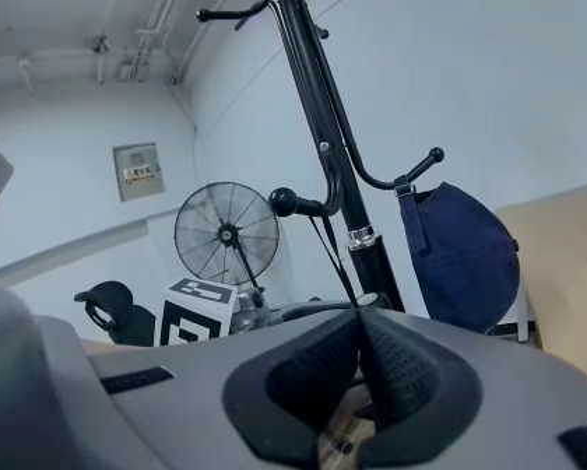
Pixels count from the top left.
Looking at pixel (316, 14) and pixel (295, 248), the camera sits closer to pixel (316, 14).
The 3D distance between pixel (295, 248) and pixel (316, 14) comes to one hundred eighty-one centimetres.
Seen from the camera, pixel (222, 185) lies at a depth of one hundred seventy-six centimetres.
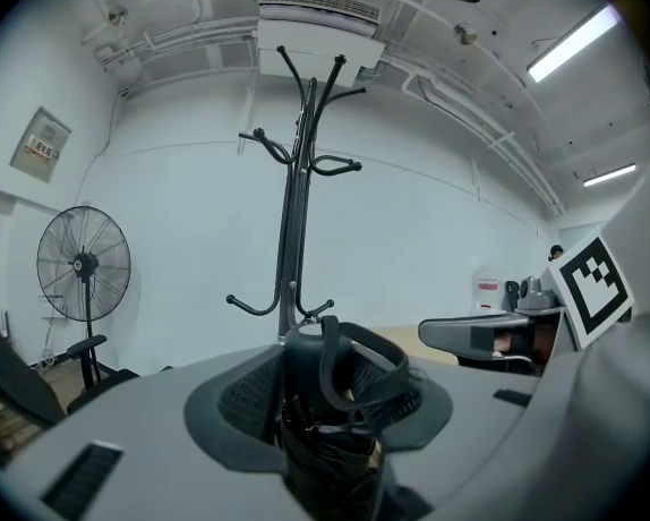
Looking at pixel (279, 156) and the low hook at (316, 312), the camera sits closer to pixel (279, 156).
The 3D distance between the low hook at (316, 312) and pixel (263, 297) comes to ninety-three centimetres.
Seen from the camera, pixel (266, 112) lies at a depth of one hundred thirty-four centimetres.
